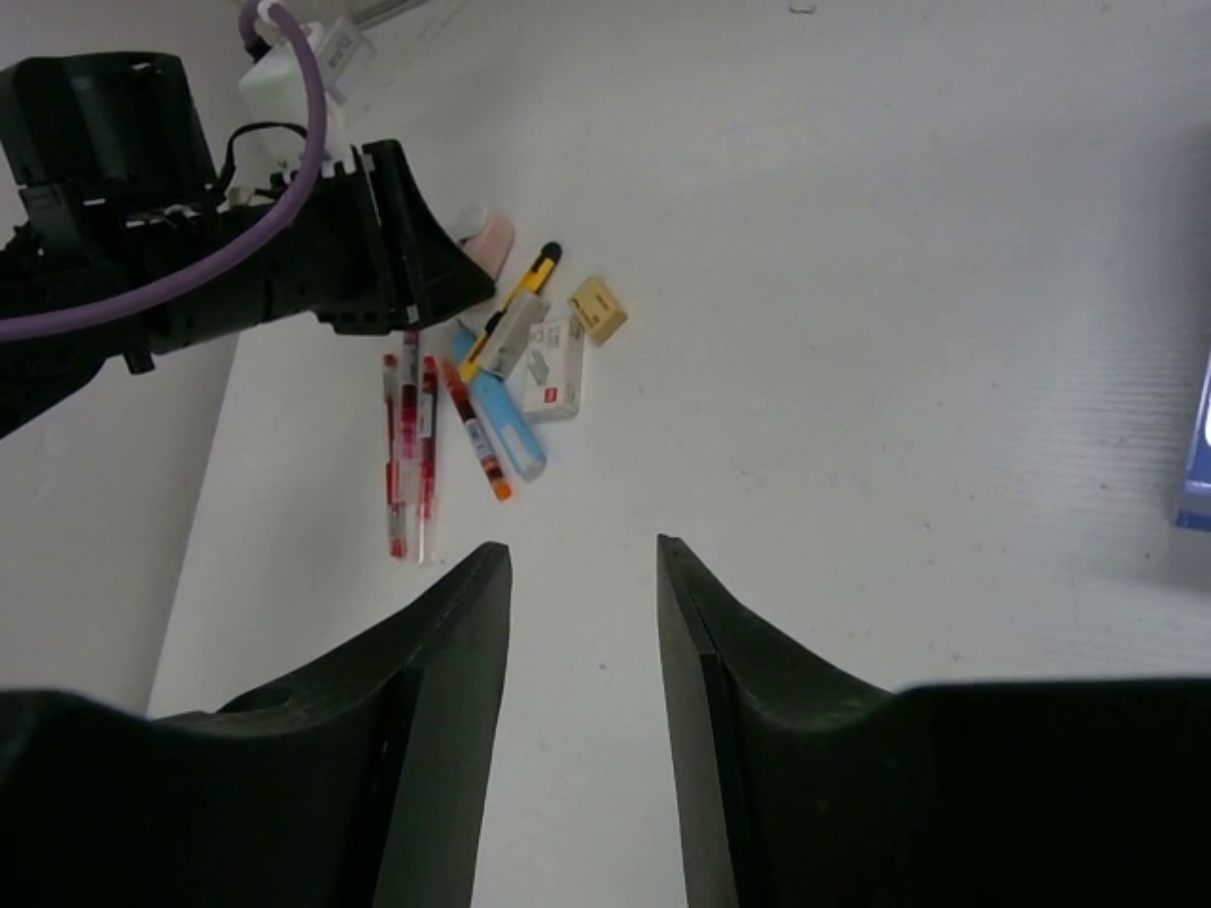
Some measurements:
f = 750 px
From the image, the width of the small printed box located at (553,364) is estimated at three centimetres.
The depth of the light blue pen is forty-six centimetres.
The distance from the camera to the small printed box located at (553,364) is forty-three centimetres.
The length of the small printed box located at (553,364) is about six centimetres.
Seen from the camera, the beige eraser lies at a depth of forty-two centimetres.
